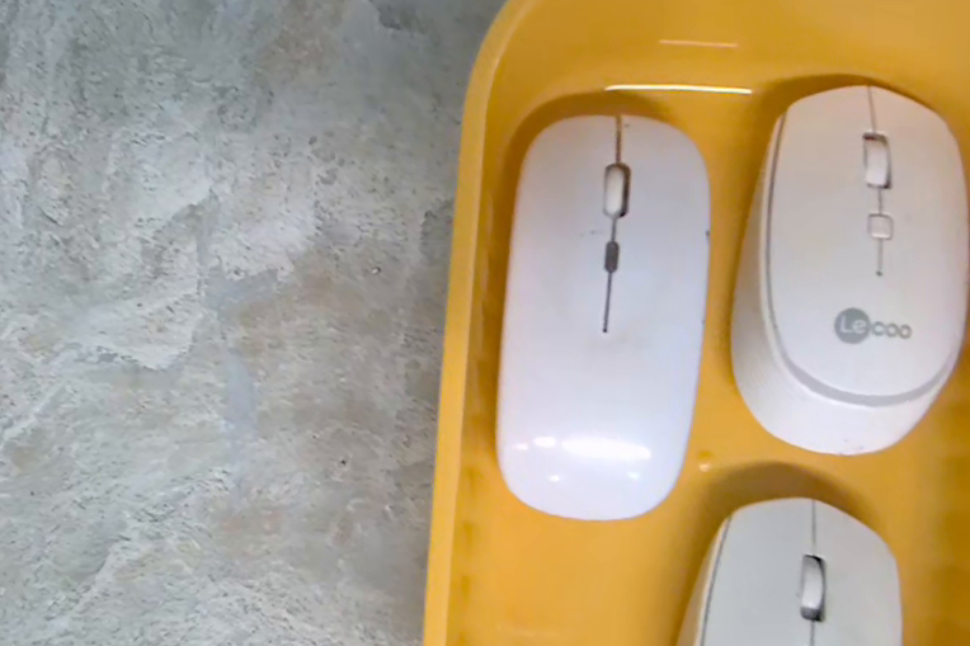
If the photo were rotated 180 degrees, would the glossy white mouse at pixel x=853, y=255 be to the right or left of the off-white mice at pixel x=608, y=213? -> Left
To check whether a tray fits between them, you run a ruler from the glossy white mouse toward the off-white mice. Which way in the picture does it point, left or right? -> Left
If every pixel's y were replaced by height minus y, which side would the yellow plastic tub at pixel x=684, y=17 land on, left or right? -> Right
